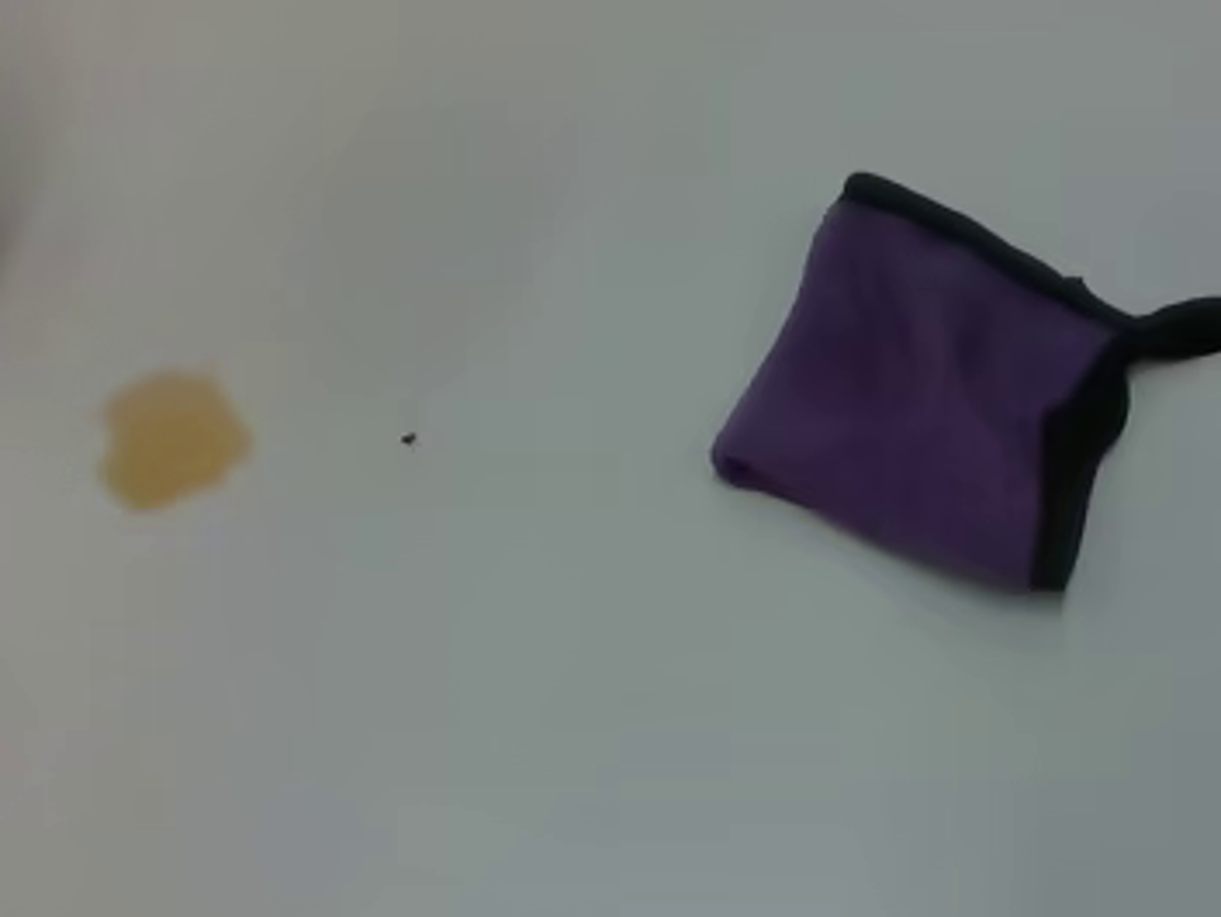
Operator: If you covered the half of the photo that doesn't show the purple rag, which half would stay visible, left or right? Format: JSON
Robot: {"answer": "right"}
Operator: Two claims: the stain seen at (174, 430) is to the left of the purple rag, or the stain is to the right of the purple rag, from the camera's view. Which direction appears in the false claim: left or right? Format: JSON
Robot: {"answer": "right"}
Operator: If you stood where the camera is, facing the same way, which way, left or right, would you turn your head to look straight at the stain? Format: JSON
Robot: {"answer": "left"}
